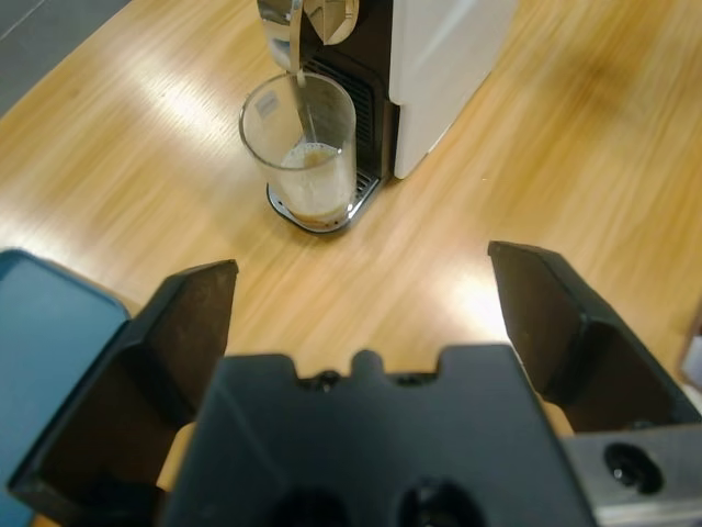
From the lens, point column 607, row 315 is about 7 centimeters away.
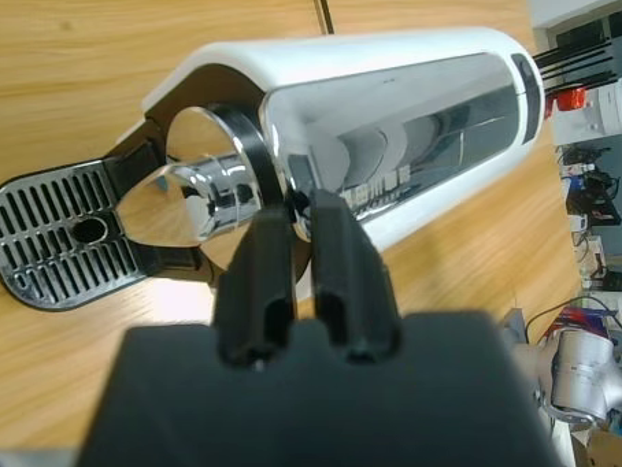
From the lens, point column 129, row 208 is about 16 centimeters away.
